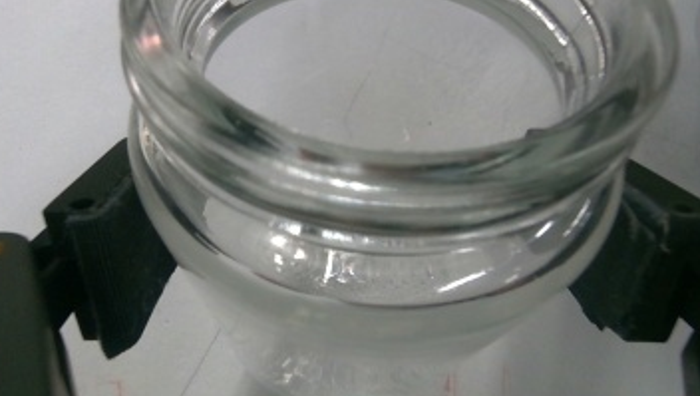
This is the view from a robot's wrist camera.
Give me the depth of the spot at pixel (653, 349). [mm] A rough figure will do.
197 millimetres.
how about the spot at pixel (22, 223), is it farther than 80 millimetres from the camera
Yep.
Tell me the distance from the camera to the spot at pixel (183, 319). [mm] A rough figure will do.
174 millimetres.
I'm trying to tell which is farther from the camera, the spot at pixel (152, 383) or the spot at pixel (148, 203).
The spot at pixel (152, 383).
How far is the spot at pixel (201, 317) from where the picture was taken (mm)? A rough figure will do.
176 millimetres.
